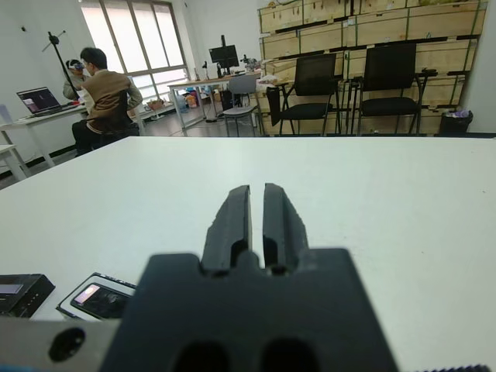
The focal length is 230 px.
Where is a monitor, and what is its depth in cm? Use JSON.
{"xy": [222, 54], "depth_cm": 376.2}
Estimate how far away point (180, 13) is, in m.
4.450
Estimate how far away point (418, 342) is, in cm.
17.6
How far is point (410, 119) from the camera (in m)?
2.151
